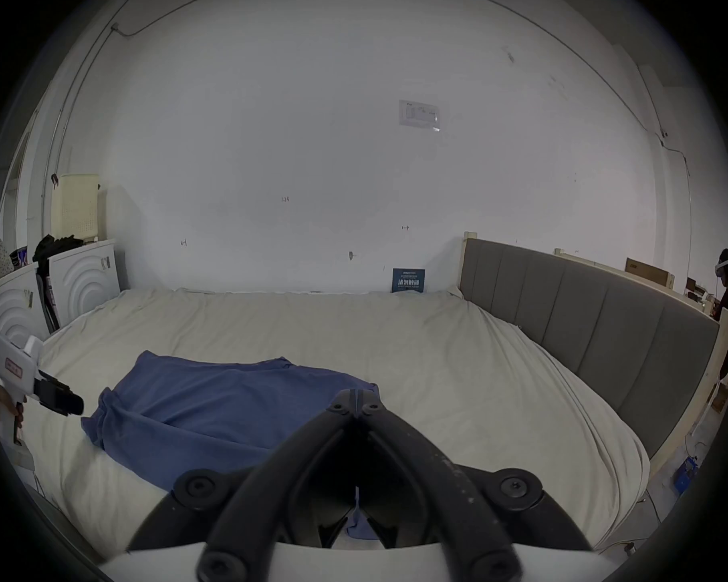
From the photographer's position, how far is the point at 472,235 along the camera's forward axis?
3.638 ft

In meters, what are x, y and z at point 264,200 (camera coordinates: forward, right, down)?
(1.018, -0.498, -0.456)

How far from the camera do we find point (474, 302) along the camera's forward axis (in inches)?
37.77

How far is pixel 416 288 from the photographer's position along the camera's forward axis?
122.3cm

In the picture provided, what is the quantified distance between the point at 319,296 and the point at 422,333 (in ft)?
1.711

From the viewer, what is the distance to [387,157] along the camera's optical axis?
1011 millimetres

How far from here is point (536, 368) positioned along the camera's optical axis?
1.500ft

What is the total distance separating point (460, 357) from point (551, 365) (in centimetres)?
26.7

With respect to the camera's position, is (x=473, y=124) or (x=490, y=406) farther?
(x=473, y=124)

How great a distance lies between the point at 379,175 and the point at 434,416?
1046mm

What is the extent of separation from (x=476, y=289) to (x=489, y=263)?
13.9cm

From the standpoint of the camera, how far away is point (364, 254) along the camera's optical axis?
114.8 cm

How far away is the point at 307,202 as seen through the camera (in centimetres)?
104.5

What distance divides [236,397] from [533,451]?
575 millimetres

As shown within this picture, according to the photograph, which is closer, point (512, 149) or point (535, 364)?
point (535, 364)

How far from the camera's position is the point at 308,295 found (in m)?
1.034

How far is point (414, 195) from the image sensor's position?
1080 mm

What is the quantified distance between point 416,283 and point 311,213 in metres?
0.654

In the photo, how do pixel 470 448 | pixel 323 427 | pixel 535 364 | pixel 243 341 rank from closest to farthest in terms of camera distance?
pixel 323 427 < pixel 470 448 < pixel 535 364 < pixel 243 341

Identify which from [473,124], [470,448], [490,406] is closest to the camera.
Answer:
[470,448]

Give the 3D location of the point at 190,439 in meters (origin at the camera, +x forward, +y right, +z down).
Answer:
(0.251, -0.291, 0.249)

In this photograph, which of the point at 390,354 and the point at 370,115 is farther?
the point at 370,115

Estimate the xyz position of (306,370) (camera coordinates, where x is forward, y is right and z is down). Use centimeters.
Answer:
(47.0, -12.6, 17.4)
